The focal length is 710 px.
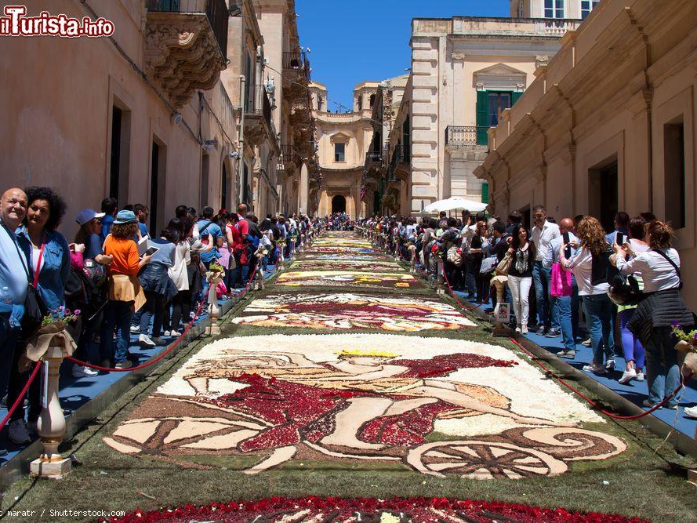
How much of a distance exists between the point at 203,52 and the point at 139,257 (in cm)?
878

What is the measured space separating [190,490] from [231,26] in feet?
85.2

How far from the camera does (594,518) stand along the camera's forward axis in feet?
13.6

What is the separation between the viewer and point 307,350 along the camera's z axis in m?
9.50

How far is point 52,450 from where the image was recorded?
481cm

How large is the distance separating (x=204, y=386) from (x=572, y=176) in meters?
11.8

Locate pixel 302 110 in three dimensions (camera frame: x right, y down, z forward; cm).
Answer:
(-336, -1099, 5136)

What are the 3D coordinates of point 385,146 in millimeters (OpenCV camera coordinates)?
(3618, -11319, 69456)

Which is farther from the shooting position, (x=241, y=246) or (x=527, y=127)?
(x=527, y=127)

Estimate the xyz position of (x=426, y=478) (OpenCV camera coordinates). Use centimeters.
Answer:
(52, 146, 477)

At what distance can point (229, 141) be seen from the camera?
88.9 ft

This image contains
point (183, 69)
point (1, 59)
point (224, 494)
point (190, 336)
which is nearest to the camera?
point (224, 494)

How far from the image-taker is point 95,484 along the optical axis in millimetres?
4582

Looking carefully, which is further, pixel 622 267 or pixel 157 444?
pixel 622 267

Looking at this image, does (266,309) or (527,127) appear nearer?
(266,309)

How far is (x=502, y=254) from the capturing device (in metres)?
12.7

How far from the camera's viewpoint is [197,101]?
2023 cm

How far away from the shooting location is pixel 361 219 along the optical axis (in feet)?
234

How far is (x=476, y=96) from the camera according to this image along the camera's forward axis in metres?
35.4

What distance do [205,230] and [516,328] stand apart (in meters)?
5.97

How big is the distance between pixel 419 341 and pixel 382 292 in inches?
241

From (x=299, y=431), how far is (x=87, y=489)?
5.95 ft

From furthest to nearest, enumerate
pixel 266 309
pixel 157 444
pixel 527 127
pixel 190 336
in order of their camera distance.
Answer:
pixel 527 127 → pixel 266 309 → pixel 190 336 → pixel 157 444
